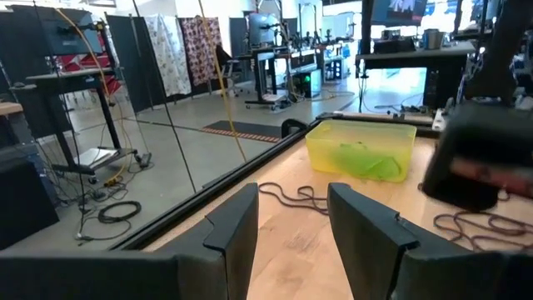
Find: distance between gripper tips and the shallow yellow plastic basket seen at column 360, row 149. In metres, please. 0.382m
